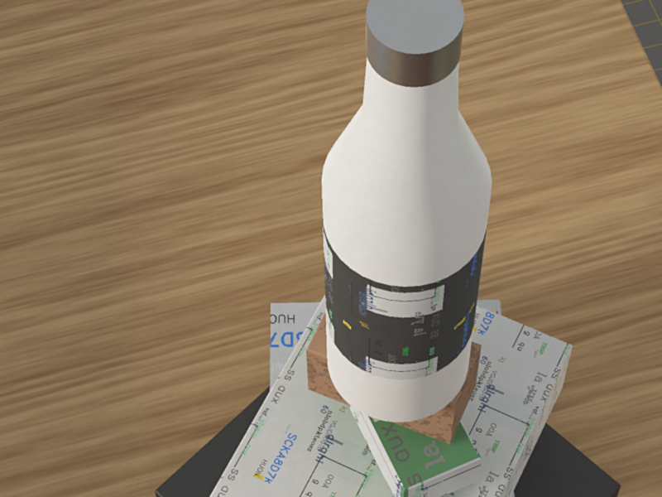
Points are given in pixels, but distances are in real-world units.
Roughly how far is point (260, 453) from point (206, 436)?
0.131 metres

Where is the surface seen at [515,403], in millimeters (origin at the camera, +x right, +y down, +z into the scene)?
(85, 72, 769)

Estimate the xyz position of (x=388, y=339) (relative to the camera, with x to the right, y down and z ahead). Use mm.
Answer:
(22, 34, 629)

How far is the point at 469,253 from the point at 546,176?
1.253 feet

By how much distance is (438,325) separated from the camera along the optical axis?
62.5 centimetres

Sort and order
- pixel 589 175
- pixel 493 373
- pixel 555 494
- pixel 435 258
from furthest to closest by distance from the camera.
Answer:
pixel 589 175 → pixel 555 494 → pixel 493 373 → pixel 435 258

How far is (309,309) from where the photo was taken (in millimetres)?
849

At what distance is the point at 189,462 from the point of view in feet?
2.747

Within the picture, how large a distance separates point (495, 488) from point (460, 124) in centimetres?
24.4

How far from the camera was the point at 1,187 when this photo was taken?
966mm

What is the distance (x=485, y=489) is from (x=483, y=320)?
8.6 cm

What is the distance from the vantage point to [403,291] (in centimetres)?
59.6

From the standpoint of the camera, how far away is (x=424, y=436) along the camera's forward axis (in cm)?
73.2

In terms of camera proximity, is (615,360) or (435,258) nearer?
(435,258)

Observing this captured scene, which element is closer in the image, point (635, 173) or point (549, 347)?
point (549, 347)

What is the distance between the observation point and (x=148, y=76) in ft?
3.298

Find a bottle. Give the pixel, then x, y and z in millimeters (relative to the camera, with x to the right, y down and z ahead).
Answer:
(405, 220), at (25, -9, 564)

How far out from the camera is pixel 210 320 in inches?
36.20
